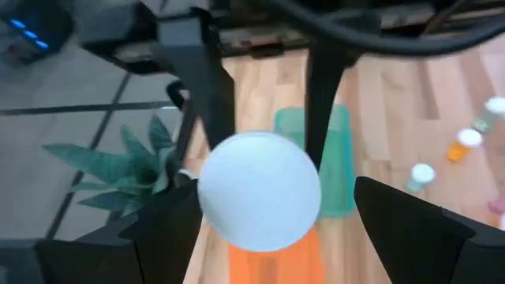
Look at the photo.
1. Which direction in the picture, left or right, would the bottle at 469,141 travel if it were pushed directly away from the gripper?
Right.
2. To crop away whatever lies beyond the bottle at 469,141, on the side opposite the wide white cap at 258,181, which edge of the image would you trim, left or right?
Right.
